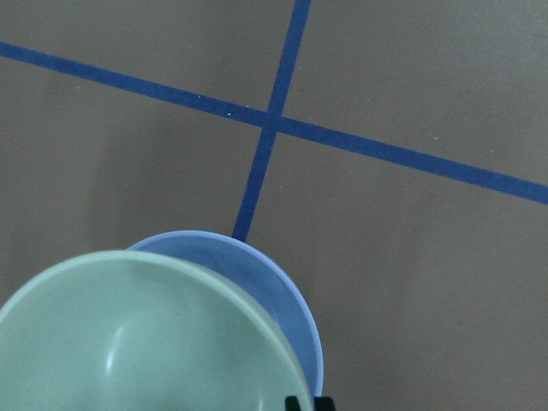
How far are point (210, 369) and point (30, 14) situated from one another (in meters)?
0.274

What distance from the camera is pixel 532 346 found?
0.229 meters

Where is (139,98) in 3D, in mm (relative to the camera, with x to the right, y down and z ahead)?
(-91, -71, 268)

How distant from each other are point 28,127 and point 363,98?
0.236 metres

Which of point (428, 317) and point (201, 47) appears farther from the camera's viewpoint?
point (201, 47)

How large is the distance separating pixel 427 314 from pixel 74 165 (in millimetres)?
255

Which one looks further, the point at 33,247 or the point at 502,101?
the point at 33,247

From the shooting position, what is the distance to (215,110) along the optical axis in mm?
259

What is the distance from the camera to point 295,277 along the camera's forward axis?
252 mm

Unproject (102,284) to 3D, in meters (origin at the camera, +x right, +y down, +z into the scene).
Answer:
(-0.081, 0.038, 0.186)

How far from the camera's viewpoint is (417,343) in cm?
24.0

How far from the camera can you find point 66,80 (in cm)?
27.8

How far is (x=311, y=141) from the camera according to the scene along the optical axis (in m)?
0.249

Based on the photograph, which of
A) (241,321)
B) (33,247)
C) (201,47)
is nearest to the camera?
(241,321)

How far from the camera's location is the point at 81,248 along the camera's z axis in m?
0.279

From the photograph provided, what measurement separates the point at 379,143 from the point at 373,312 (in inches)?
4.11

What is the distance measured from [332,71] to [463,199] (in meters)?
0.111

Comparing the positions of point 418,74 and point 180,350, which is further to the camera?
point 418,74

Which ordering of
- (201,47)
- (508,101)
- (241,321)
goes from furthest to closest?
1. (201,47)
2. (508,101)
3. (241,321)

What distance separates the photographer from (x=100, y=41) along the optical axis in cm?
27.2

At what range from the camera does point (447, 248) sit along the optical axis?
0.773 feet

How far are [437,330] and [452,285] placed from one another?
0.029 metres

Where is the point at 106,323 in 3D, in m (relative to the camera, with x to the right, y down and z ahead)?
(-0.083, 0.059, 0.196)
